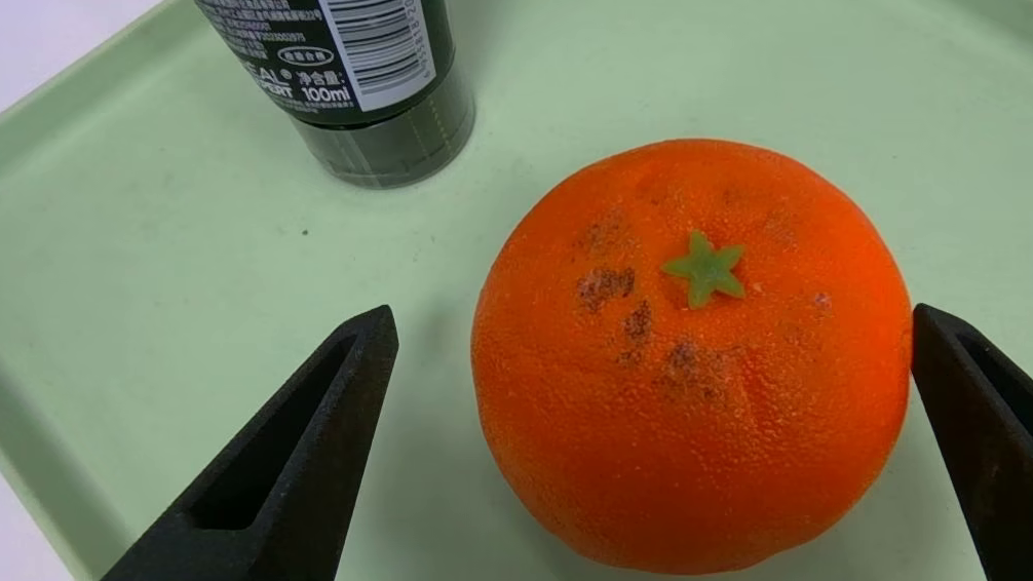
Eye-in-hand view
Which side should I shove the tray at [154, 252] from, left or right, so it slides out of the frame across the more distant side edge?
left
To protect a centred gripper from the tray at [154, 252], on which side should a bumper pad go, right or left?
left
